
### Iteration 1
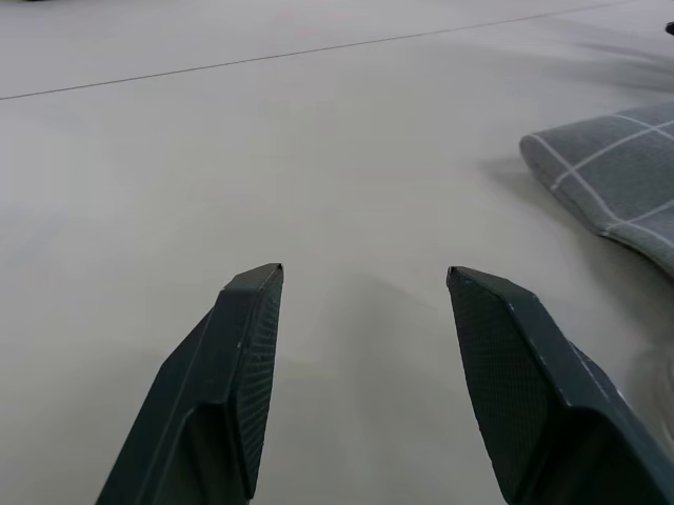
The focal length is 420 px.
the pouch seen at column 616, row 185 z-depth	180 mm

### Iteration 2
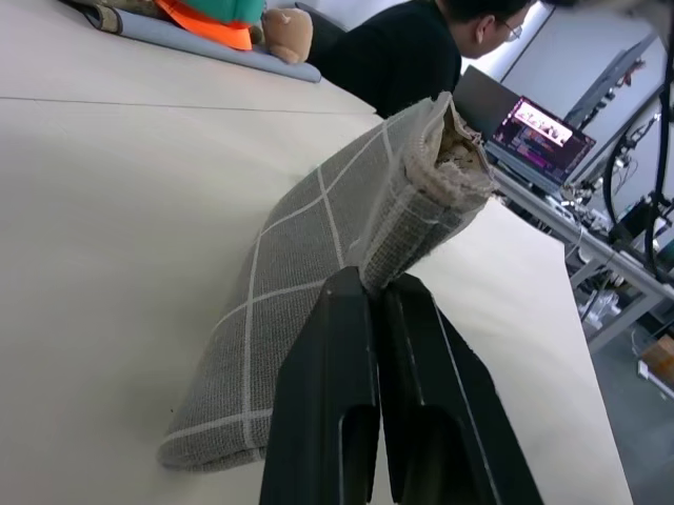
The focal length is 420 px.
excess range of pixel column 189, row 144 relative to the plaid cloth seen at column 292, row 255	123 mm
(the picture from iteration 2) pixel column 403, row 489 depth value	66 mm
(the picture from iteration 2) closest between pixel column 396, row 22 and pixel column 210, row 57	Pixel column 210, row 57
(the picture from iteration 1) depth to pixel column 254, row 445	70 mm
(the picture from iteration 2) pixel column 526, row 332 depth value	331 mm
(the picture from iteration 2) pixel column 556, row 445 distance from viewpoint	236 mm
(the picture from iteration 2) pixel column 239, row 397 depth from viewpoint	108 mm
